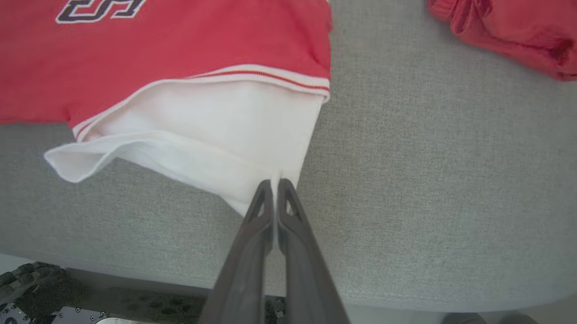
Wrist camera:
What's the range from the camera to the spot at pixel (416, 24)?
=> Looks like 19.4 centimeters.
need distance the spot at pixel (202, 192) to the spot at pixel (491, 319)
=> Just about 27.1 centimeters.
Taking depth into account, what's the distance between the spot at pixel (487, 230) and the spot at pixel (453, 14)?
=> Approximately 17.1 centimeters.
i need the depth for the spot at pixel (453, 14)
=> It's 17.8 centimeters away.
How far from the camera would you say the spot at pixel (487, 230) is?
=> Estimated at 18.5 centimeters.
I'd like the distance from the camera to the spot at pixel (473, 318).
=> Around 18.7 centimeters.
